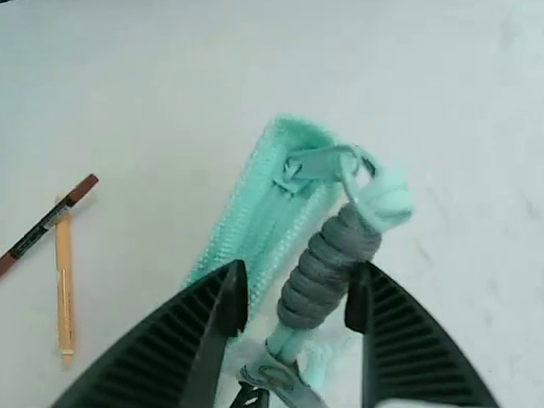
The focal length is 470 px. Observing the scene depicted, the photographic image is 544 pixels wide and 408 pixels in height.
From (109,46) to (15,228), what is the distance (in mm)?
190

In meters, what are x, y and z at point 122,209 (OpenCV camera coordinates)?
(-0.127, 0.005, 0.406)

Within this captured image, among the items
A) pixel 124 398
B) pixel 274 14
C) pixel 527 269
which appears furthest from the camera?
pixel 274 14

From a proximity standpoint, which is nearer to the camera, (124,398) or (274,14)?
(124,398)

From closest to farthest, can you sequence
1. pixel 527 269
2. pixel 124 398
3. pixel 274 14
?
1. pixel 124 398
2. pixel 527 269
3. pixel 274 14

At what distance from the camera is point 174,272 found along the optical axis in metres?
0.373

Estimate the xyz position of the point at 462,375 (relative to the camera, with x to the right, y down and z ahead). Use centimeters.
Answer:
(3.6, 3.2, 8.7)

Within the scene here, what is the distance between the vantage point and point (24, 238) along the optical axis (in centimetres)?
41.3

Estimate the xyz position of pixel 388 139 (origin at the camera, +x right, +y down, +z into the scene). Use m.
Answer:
(0.086, -0.048, 0.346)

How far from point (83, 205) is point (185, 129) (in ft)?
0.371

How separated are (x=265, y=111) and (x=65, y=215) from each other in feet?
0.650

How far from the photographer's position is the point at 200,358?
10.1cm

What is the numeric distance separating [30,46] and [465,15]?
0.413 meters

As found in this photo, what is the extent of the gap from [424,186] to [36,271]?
33.3cm

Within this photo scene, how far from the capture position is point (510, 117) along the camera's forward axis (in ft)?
1.055

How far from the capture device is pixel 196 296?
0.396ft

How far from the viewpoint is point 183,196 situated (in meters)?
0.390

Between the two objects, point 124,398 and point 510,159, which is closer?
point 124,398

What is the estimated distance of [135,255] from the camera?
1.278ft

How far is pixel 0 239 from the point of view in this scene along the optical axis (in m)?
0.439

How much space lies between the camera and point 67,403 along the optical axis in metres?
0.083

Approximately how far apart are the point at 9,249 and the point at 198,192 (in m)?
0.180
